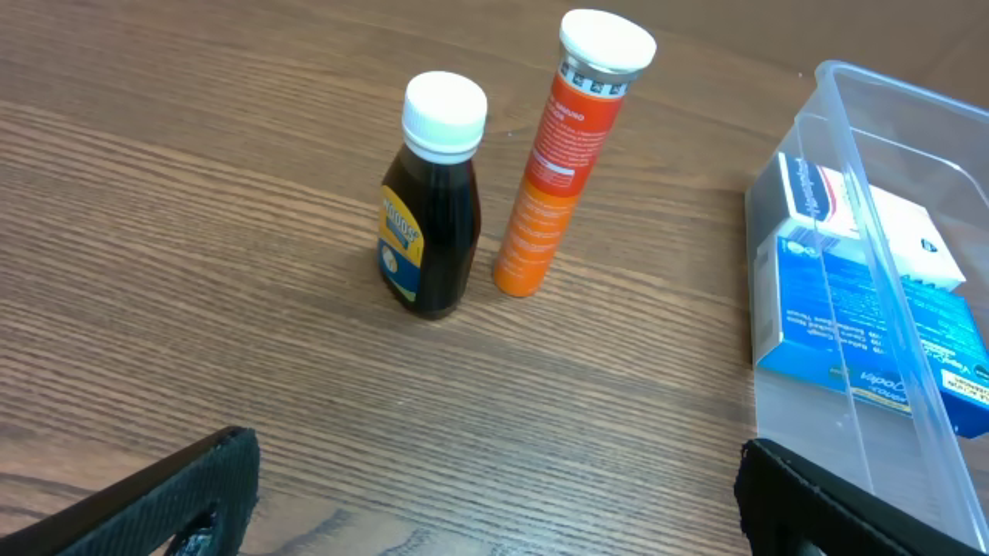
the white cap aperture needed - 28 mm
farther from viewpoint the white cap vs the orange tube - the orange tube
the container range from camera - 160 mm
